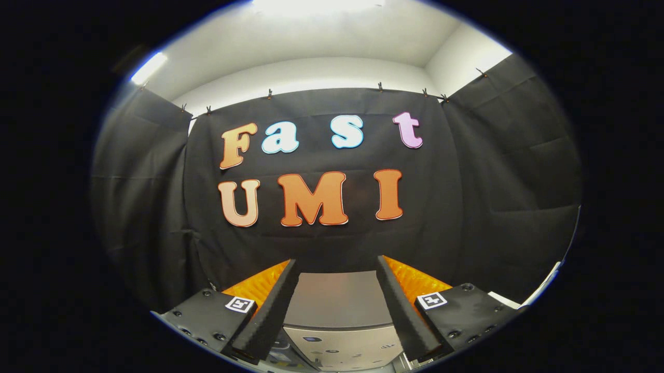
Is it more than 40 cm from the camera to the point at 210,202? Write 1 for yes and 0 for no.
1

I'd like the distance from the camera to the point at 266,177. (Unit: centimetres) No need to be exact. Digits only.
94

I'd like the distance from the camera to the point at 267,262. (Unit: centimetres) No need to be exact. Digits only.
90

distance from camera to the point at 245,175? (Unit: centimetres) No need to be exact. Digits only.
94

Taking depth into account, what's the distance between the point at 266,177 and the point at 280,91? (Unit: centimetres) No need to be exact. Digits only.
86

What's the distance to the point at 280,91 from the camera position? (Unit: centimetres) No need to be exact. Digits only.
109

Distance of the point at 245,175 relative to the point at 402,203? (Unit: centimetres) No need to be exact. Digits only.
97

